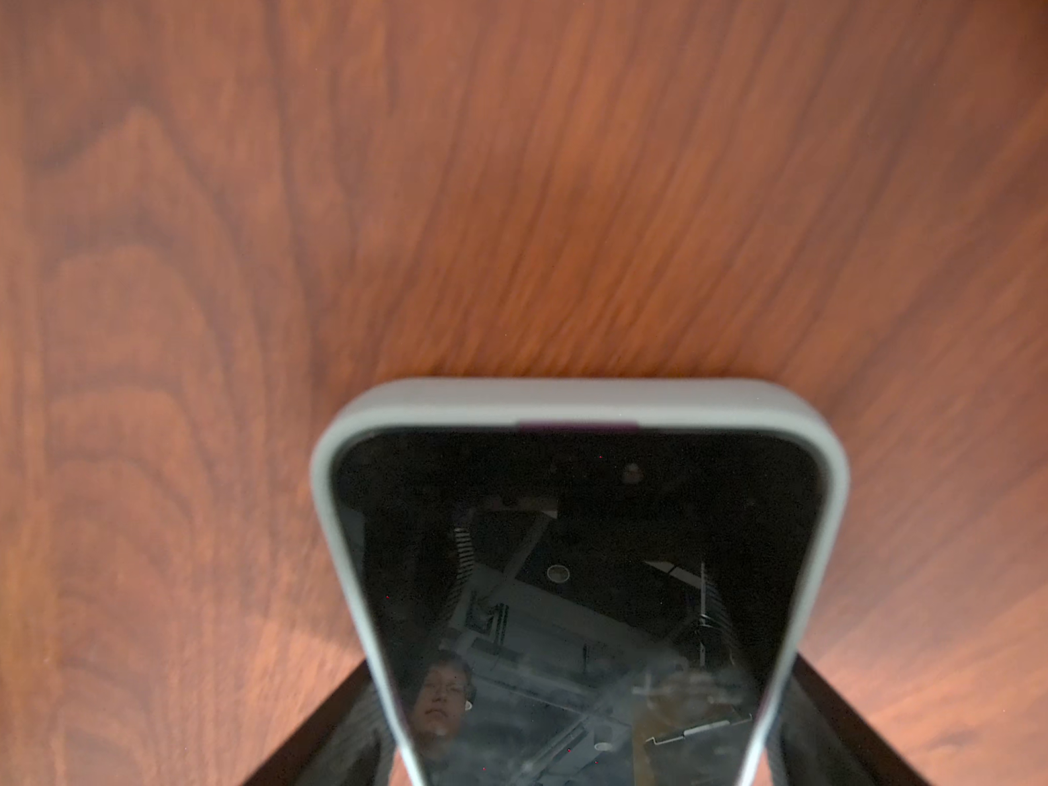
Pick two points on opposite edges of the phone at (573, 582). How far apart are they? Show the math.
True size: about 7.5 cm
Opposite edges: (341, 582), (820, 582)
Apparent size = 820 - 341 = 479 px
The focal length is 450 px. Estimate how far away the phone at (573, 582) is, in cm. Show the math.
Depth = focal length * true size / apparent size = 450 * 7.5 / 479 = 7.0 cm
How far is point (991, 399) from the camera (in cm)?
6.8
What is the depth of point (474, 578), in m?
0.071
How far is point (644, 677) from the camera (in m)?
0.081
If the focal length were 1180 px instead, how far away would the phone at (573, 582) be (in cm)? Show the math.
Depth = focal length * true size / apparent size = 1180 * 7.5 / 479 = 18.5 cm
